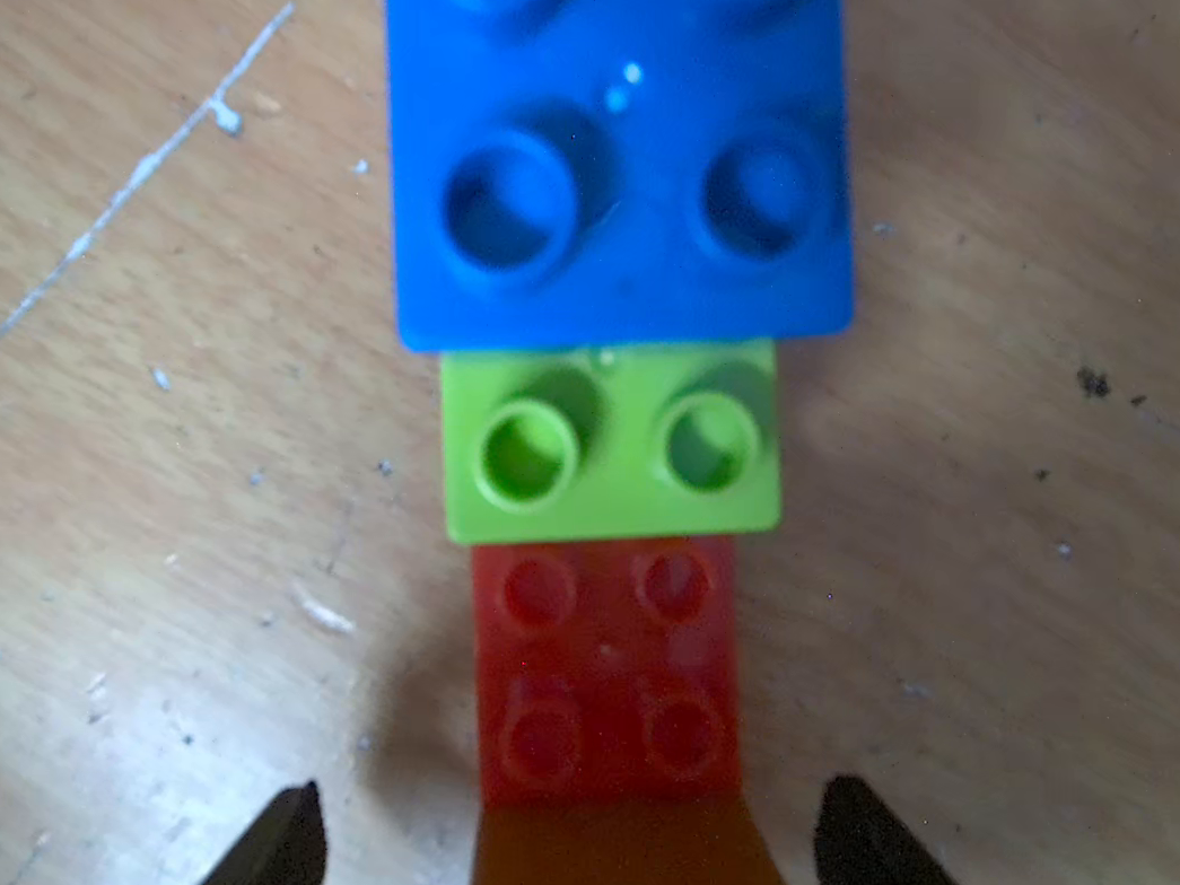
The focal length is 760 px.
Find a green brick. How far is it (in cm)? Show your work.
Location: (617, 443)
Endpoints: (444, 449), (775, 436)
Apparent span = sqrt((775 - 444)^2 + (449 - 436)^2) = 331 px
Actual span ≈ 3.1 cm
Distance from the camera = focal length * actual span / apparent span = 760 * 3.1 / 331 = 7.1 cm
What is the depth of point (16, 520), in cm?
10.8
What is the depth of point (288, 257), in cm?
10.9
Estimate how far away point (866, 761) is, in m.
0.11
